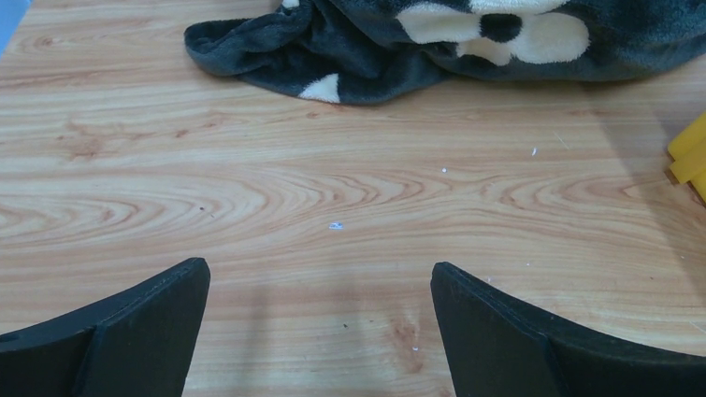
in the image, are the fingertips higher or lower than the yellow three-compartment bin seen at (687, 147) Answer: lower
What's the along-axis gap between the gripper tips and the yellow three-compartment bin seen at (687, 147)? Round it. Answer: 0.12 metres
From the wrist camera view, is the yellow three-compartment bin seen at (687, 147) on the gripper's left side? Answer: nope
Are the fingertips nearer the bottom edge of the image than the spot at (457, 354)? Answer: nope
